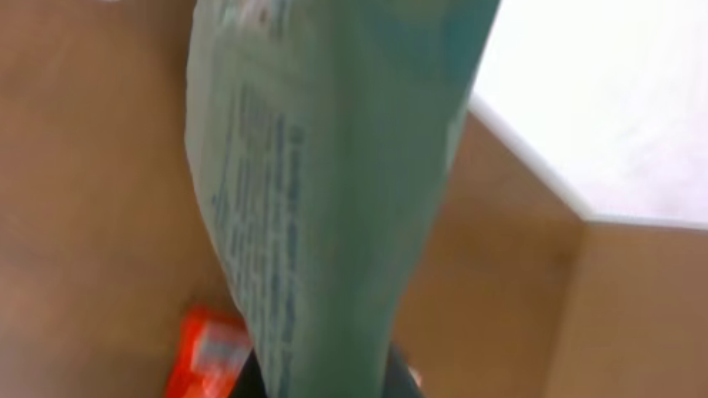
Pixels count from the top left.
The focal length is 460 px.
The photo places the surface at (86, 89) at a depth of 28cm.
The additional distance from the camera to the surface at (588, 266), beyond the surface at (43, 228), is 48cm.
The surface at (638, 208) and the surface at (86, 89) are 70cm apart.
